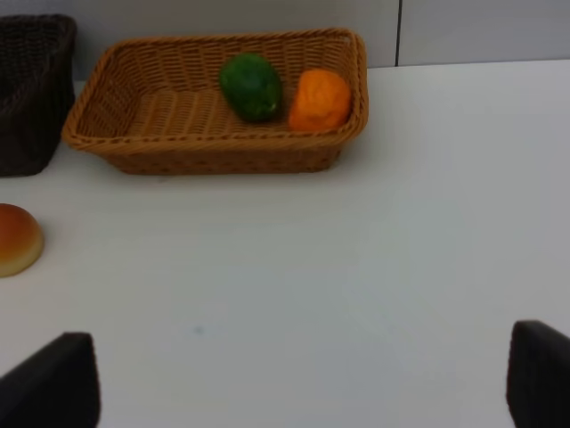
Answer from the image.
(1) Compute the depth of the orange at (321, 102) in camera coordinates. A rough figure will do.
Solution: approximately 56 cm
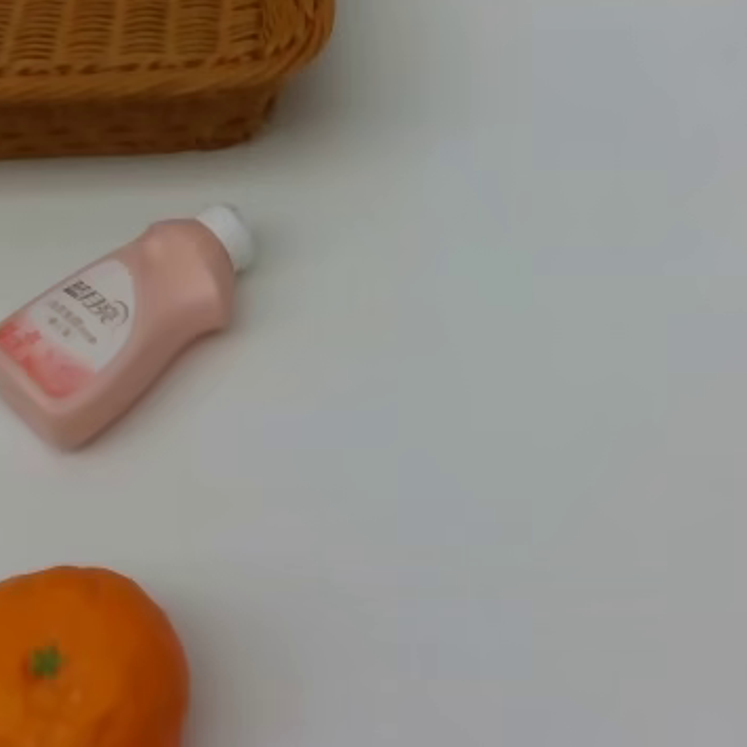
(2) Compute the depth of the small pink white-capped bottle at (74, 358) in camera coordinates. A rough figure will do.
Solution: approximately 45 cm
